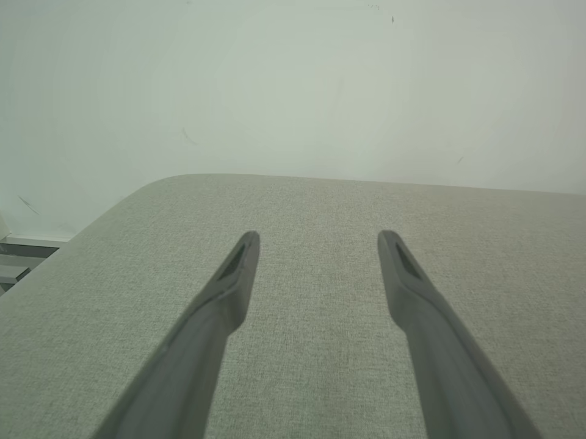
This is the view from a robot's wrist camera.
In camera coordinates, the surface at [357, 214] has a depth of 372 millimetres.
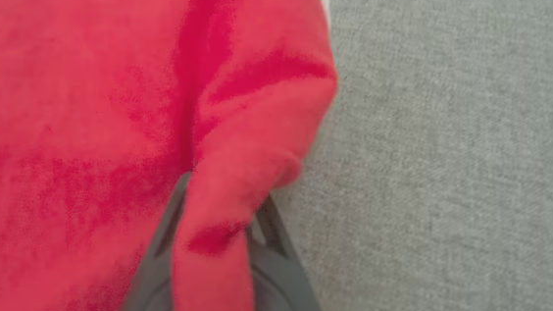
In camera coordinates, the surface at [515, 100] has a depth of 152 millimetres.
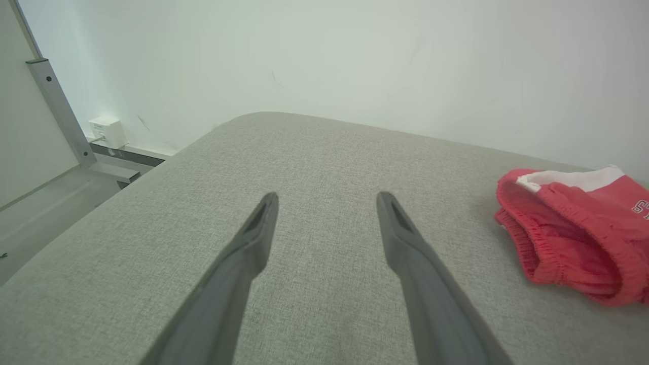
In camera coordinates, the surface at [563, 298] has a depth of 186 millimetres.
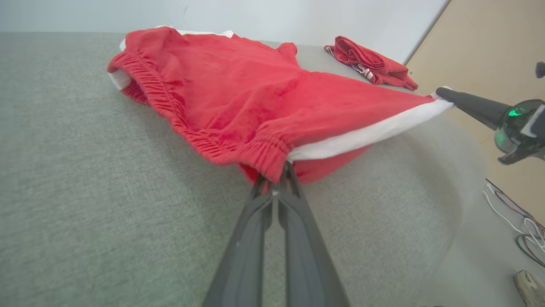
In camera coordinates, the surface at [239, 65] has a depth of 252 millimetres.
